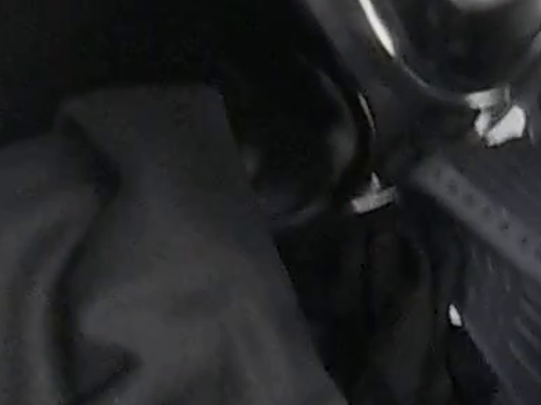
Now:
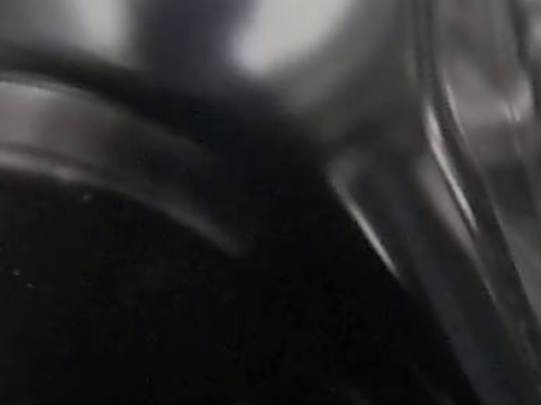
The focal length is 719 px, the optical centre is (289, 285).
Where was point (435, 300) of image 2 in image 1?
out of view
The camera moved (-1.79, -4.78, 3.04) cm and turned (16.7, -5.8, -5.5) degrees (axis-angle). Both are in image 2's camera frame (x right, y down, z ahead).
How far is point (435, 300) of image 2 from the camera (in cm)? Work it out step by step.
In image 1: out of view, so can't triangulate
Estimated depth ~ 22.1 cm
